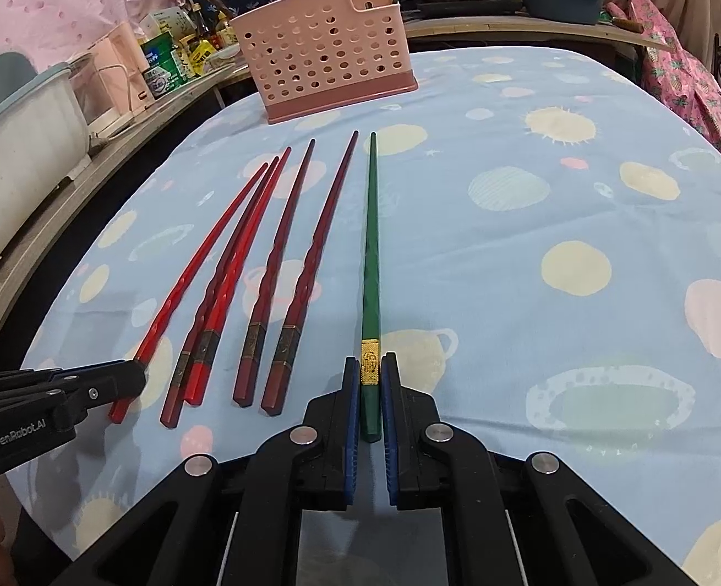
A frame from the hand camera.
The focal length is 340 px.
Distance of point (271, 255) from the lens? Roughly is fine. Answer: Approximately 19 centimeters.
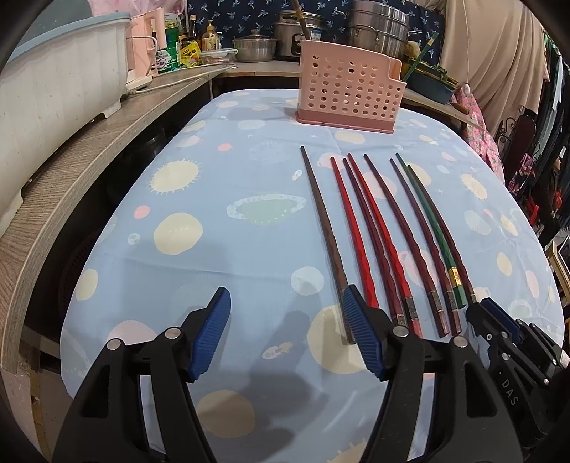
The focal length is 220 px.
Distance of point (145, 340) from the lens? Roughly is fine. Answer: Approximately 12 centimeters.
